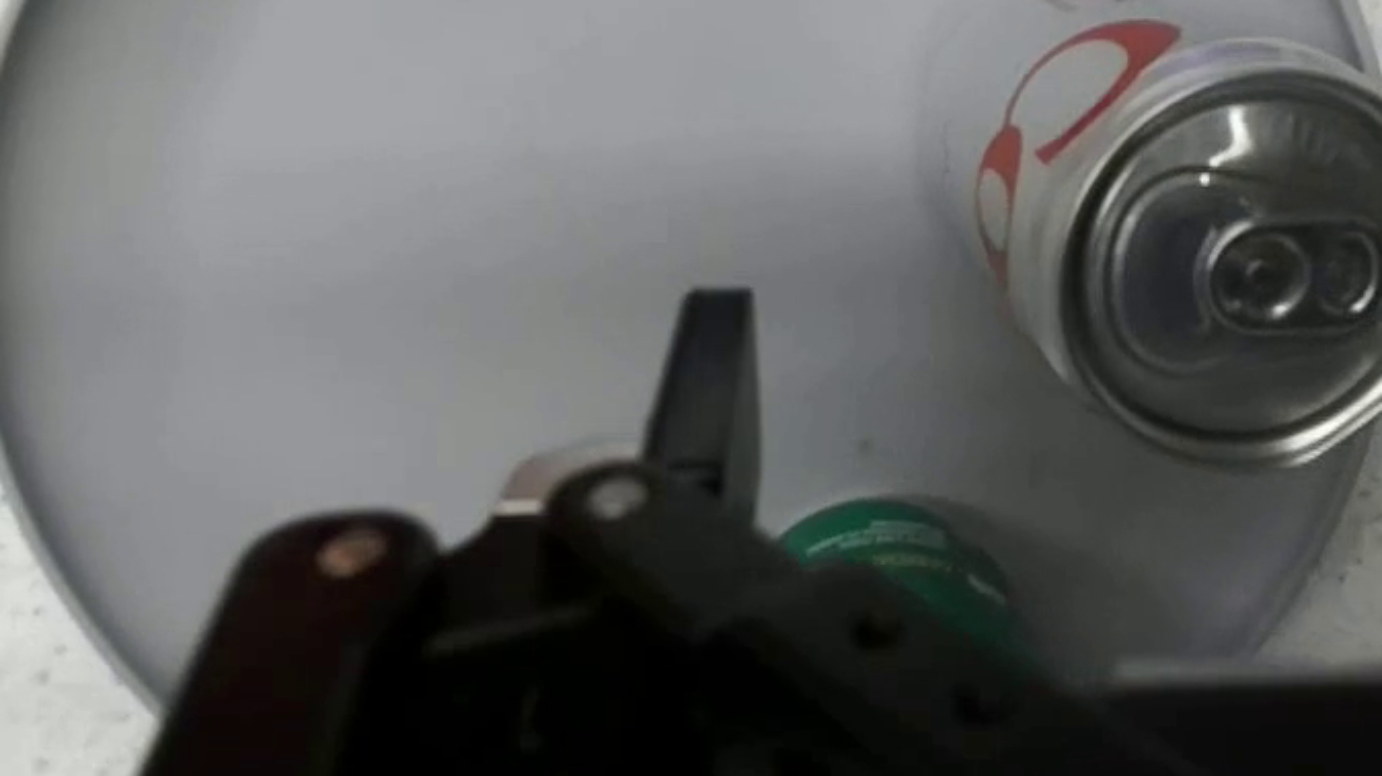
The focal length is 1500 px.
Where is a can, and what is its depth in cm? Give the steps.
Pixel: (1198, 196)
Opposite edges: (1084, 395), (1272, 30)
Size in the image = sqrt((1272 - 1084)^2 + (395 - 30)^2) = 411 px
True size ≈ 5.3 cm
Distance = focal length * true size / size in the image = 1500 * 5.3 / 411 = 19.3 cm
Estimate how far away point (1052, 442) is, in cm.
31.0
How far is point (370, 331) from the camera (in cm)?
28.9
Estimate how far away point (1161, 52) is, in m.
0.204
